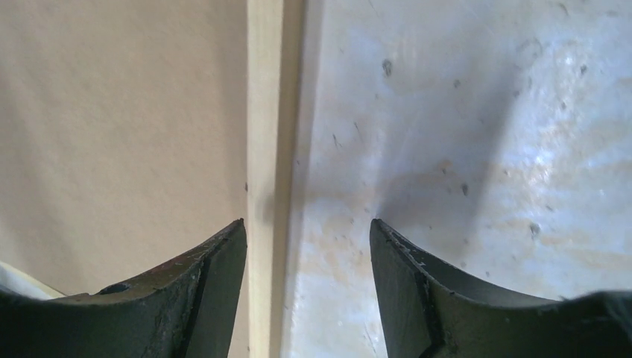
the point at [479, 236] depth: 132 millimeters.
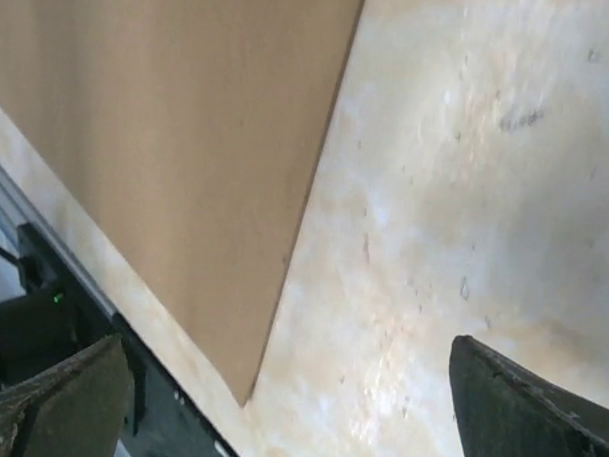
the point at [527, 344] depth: 157 millimeters.
